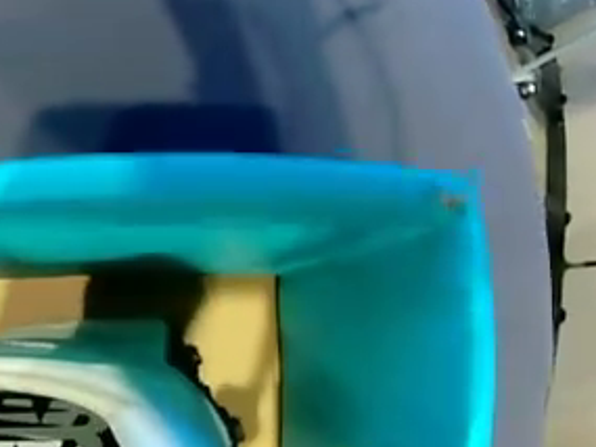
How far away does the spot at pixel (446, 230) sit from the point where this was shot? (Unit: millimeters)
The spot at pixel (446, 230) sits about 105 mm away.

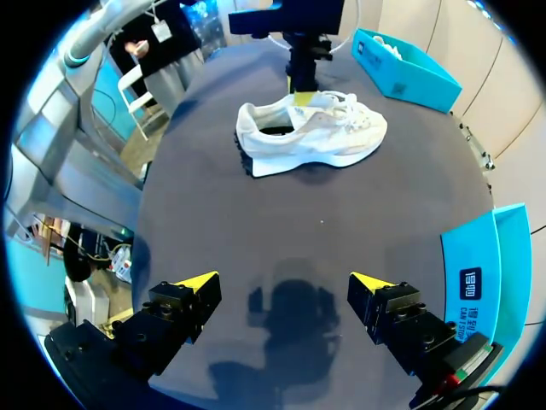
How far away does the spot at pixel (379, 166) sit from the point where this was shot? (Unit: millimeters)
The spot at pixel (379, 166) sits about 312 mm away.

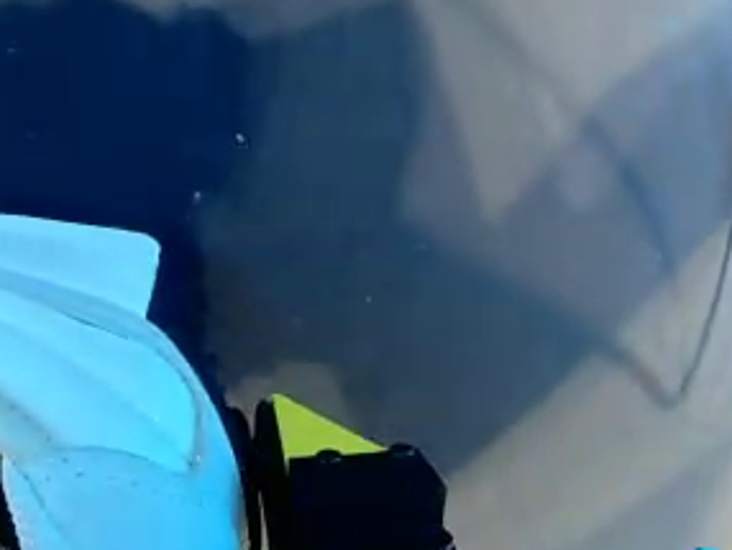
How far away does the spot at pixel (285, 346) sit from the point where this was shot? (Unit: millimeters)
The spot at pixel (285, 346) sits about 161 mm away.

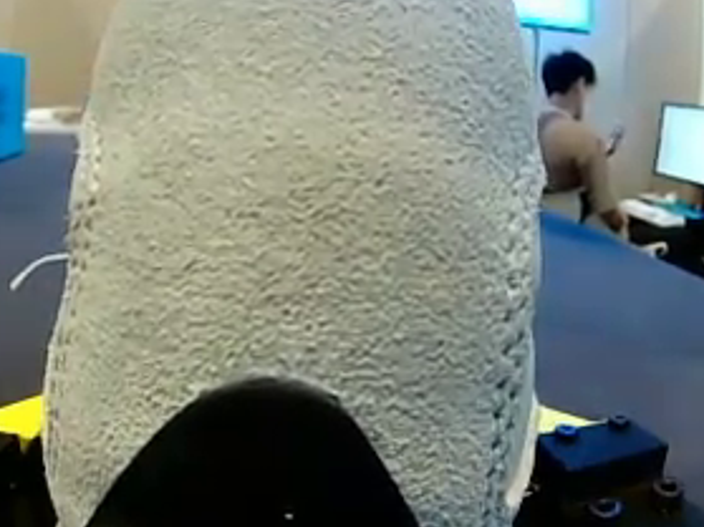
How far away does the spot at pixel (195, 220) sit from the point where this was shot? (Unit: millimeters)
The spot at pixel (195, 220) sits about 59 mm away.

